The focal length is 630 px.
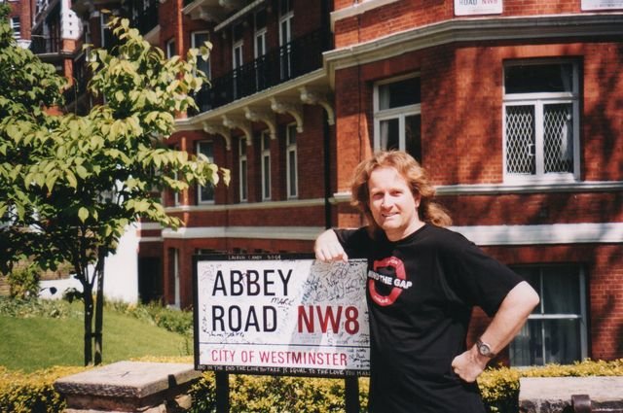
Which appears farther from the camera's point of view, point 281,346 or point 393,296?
point 281,346

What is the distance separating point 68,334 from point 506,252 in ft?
32.2

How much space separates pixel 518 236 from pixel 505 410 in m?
5.16

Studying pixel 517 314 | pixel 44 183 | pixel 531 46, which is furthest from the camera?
pixel 531 46

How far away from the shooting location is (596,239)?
34.0 ft

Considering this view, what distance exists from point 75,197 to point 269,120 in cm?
1124

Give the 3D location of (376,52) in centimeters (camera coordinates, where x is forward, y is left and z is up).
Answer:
(1171, -120, 285)

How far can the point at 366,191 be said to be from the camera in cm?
363

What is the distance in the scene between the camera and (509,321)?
3.00 metres

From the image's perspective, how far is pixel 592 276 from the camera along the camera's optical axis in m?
10.5

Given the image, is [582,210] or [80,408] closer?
[80,408]

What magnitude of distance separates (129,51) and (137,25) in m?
20.9

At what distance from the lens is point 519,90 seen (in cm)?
1070

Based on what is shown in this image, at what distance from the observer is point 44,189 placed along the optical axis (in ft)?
24.3

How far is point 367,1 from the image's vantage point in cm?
1189

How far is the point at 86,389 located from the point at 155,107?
3.64 m

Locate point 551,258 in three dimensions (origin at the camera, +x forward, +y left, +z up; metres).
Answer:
(10.50, -3.99, -0.87)

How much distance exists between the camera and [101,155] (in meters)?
7.00

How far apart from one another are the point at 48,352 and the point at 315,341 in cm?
1024

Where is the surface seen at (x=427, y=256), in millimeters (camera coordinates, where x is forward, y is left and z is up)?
(3193, -589, -251)

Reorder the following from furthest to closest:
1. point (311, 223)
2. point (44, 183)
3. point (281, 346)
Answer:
point (311, 223)
point (44, 183)
point (281, 346)

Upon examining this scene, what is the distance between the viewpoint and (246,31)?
19891 mm
